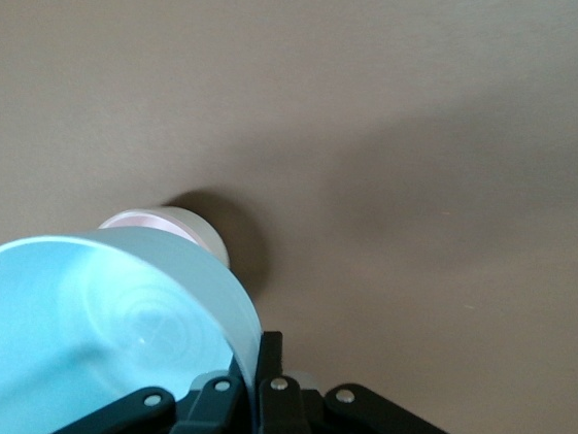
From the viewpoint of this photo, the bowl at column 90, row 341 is 18.4 centimetres away.
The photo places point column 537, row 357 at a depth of 32.0 centimetres.
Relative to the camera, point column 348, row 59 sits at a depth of 28.5 centimetres.
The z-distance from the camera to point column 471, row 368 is 33.6 centimetres.
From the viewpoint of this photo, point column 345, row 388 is 11.3 centimetres away.
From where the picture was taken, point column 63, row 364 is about 17.7 centimetres away.
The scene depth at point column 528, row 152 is 27.6 centimetres.
